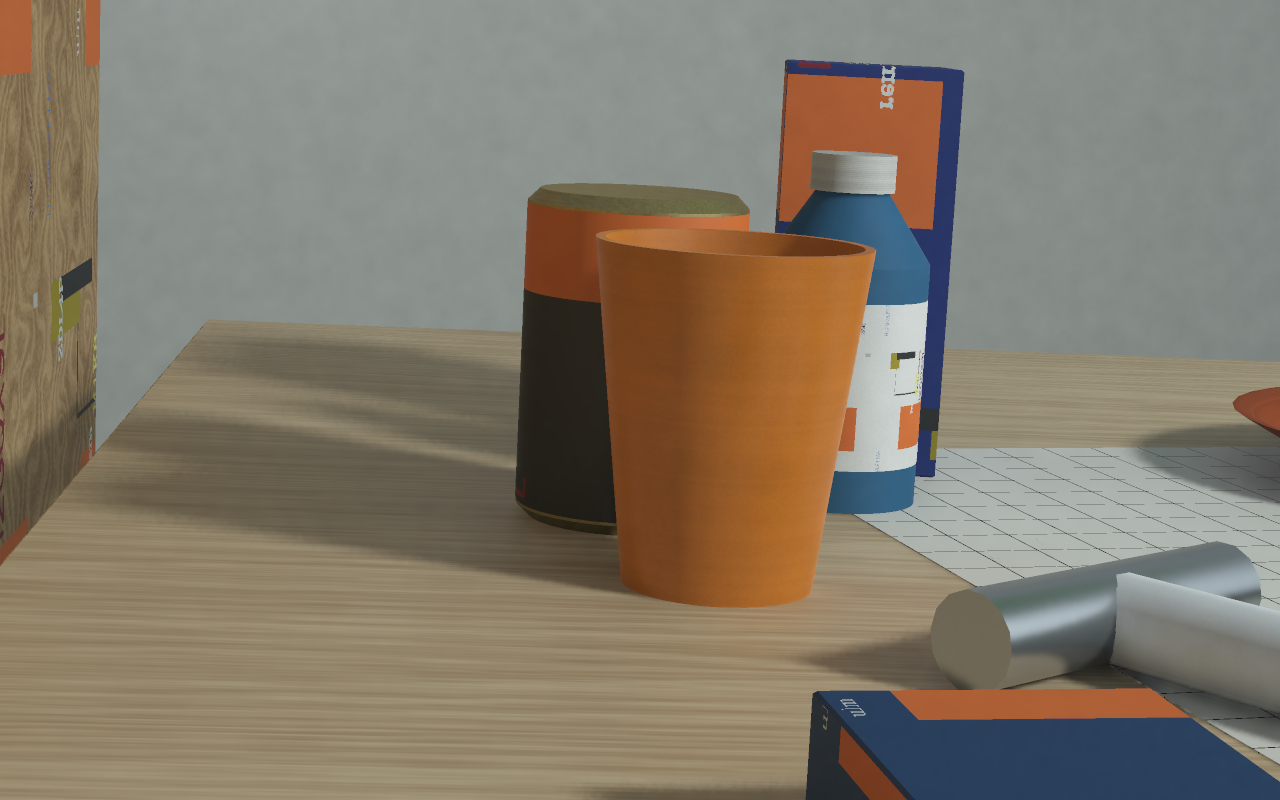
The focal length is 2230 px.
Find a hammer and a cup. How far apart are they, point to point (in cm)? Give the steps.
Hammer: at (1120, 625), depth ≈ 58.4 cm
Cup: at (726, 405), depth ≈ 62.6 cm
Gap in the image plane ≈ 11.7 cm
Depth gap = 62.6 - 58.4 = 4.2 cm
Straight-line distance = √(gap in the image plane² + depth gap²) = √(11.7² + 4.2²) = 12.4 cm
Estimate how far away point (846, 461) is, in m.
0.77
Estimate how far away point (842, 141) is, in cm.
83.1
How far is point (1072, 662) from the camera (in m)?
0.58
